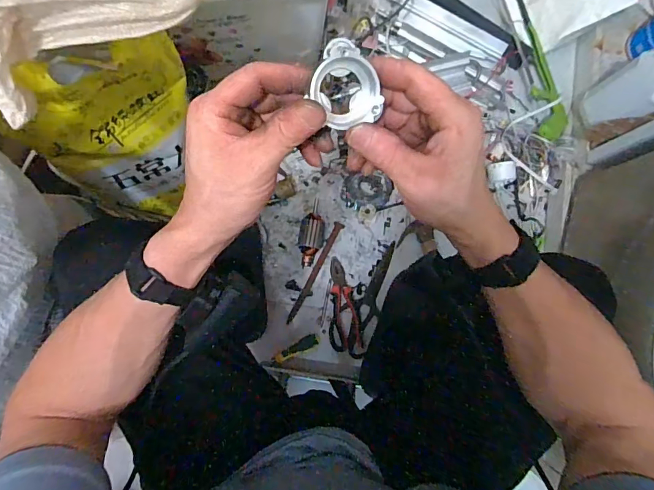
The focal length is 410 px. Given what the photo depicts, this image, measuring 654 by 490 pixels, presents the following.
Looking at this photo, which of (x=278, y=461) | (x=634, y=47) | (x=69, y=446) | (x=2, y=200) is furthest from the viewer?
(x=634, y=47)

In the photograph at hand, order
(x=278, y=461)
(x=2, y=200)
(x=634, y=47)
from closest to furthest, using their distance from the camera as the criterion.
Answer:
(x=2, y=200) → (x=278, y=461) → (x=634, y=47)

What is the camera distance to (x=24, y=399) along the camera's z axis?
1.103 ft

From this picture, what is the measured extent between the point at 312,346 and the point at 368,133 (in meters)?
0.69

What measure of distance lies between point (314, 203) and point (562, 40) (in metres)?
0.68

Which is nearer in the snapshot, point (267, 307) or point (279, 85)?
point (279, 85)

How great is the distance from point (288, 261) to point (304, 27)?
473 mm

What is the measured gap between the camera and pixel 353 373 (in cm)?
87.7

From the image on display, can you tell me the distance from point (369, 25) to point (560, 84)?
1.548 feet

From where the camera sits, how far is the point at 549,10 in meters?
0.94

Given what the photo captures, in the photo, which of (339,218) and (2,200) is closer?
(2,200)

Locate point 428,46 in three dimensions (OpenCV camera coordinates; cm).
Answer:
(22.8, -44.6, 92.1)

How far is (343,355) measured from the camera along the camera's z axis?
2.915 feet

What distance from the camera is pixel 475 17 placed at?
95.3 cm

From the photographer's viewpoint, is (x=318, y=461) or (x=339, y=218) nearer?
(x=318, y=461)

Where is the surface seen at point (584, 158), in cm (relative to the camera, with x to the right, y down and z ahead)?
(55.2, -18.6, 88.1)

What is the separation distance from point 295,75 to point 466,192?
13.9 cm

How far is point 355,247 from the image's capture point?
3.022ft

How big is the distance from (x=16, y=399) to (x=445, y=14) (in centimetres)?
104.9

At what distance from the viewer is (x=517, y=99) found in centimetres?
96.3

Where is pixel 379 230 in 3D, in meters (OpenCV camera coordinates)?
(0.117, -0.032, 0.927)

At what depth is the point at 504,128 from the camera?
939 millimetres

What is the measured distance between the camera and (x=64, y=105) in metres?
0.47
